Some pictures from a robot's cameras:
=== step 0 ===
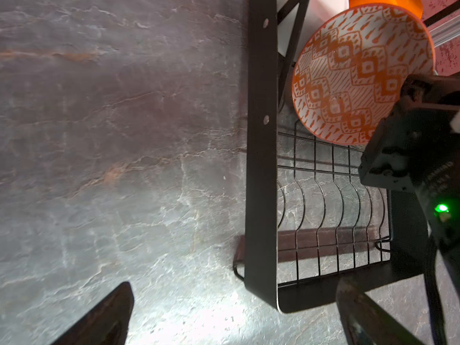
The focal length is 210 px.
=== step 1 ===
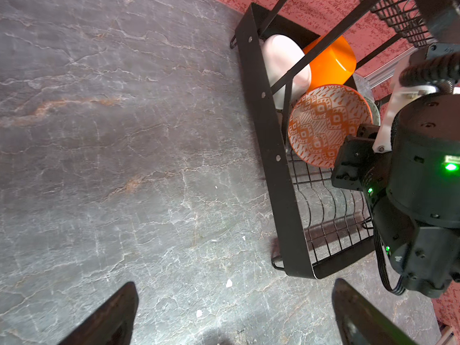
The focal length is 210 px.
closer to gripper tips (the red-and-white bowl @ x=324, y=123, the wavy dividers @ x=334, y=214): The red-and-white bowl
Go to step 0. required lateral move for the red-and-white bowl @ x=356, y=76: Right
